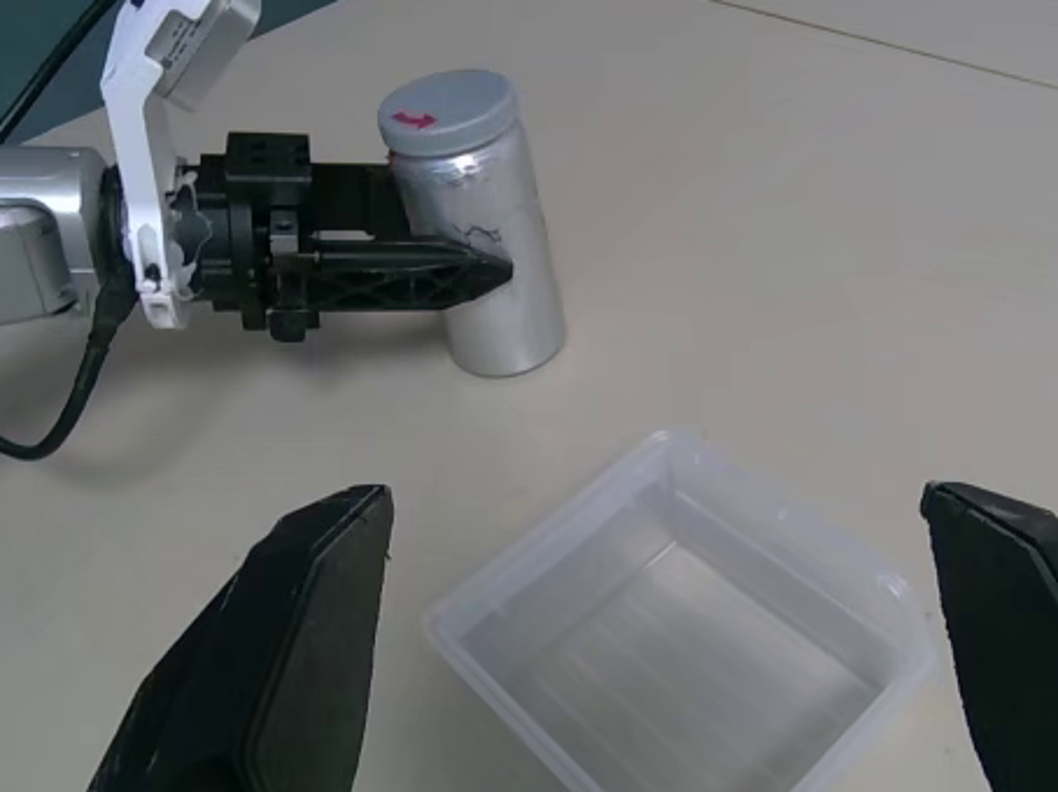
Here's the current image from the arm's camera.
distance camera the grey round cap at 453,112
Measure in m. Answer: In camera coordinates, the grey round cap at 453,112 has a depth of 0.325 metres.
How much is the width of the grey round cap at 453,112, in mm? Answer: Side to side, the width of the grey round cap at 453,112 is about 50 millimetres.
